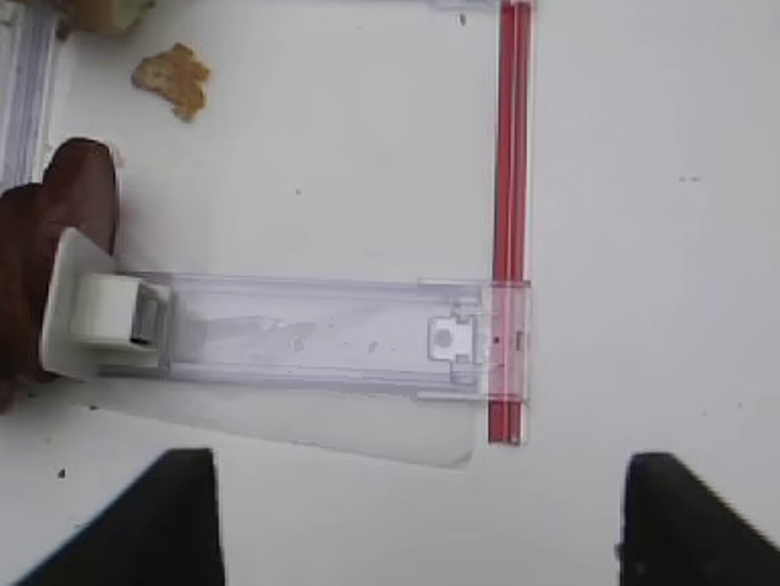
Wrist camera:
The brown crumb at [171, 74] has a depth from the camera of 33.4 centimeters.
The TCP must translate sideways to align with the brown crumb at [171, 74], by 8.3 centimeters to the left.
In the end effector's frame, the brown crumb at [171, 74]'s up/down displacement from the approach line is 0.8 centimeters up.
